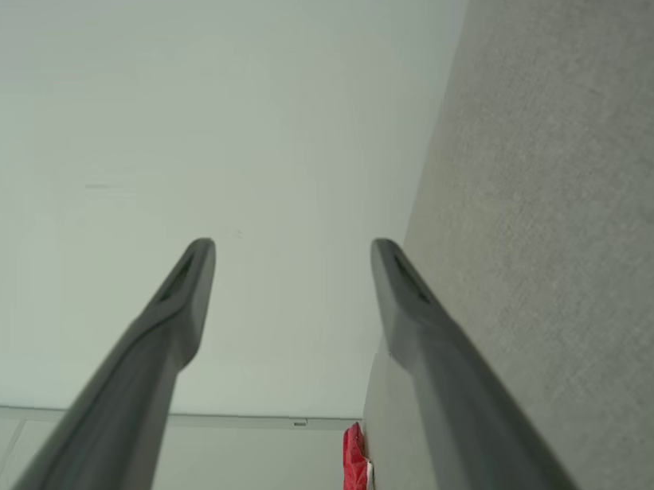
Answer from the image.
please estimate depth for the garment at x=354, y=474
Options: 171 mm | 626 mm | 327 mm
626 mm

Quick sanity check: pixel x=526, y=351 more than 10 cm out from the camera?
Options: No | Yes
Yes

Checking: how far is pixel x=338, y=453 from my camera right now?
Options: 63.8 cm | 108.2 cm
108.2 cm

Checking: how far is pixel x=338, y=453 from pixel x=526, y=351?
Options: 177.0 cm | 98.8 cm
98.8 cm

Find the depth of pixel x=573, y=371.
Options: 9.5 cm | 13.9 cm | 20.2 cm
20.2 cm

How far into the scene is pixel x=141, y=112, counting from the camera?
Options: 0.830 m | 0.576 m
0.576 m

